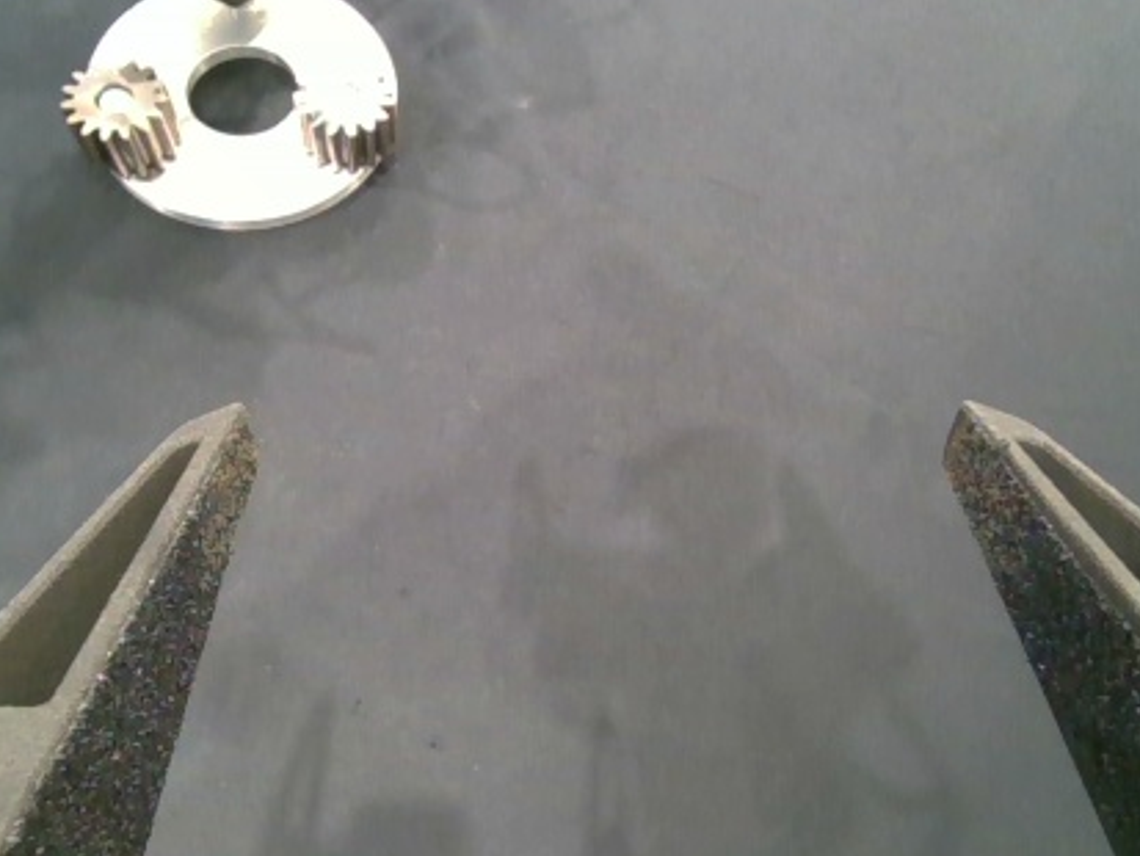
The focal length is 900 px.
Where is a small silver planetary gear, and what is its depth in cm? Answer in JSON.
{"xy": [224, 180], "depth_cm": 39.1}
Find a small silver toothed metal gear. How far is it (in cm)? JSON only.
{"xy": [122, 122], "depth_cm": 37.3}
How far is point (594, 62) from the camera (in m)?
0.437
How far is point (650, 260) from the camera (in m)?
0.403
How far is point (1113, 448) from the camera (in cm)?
39.4
